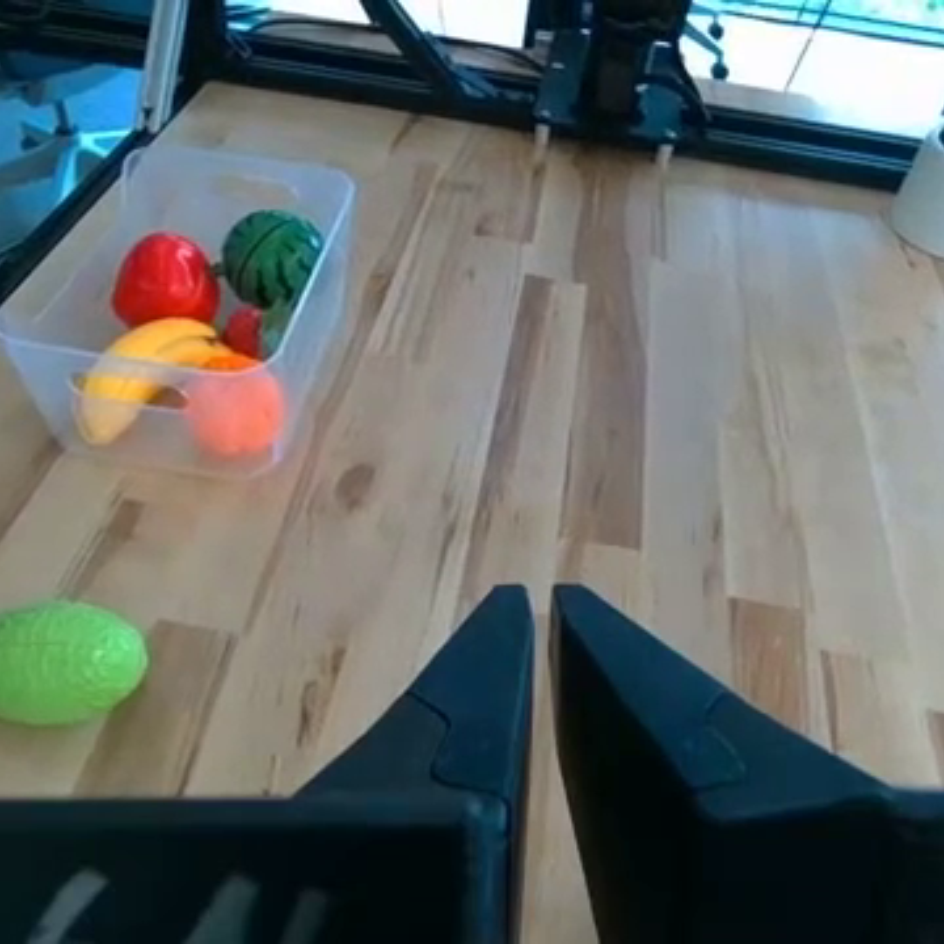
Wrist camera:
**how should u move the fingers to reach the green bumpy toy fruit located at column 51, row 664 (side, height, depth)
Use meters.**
0.167 metres left, 0.126 metres down and 0.181 metres forward from the fingertips.

